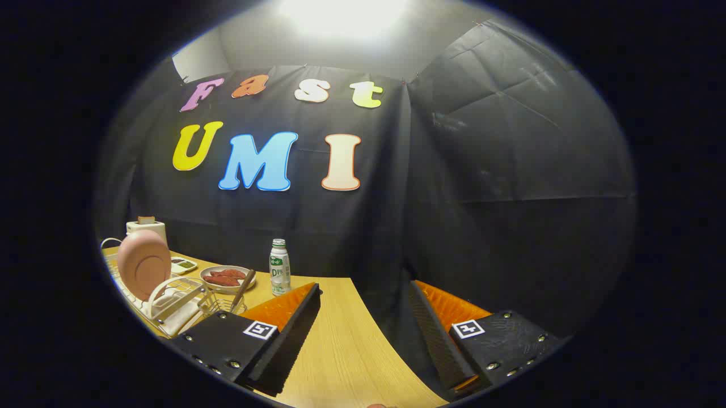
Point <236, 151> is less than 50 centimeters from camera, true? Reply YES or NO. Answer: NO
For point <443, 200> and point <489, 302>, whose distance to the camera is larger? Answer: point <443, 200>
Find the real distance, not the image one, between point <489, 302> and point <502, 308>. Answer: 5.4 centimeters
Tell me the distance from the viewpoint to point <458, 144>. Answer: 58.8 centimeters
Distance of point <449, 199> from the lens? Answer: 63.8 centimeters
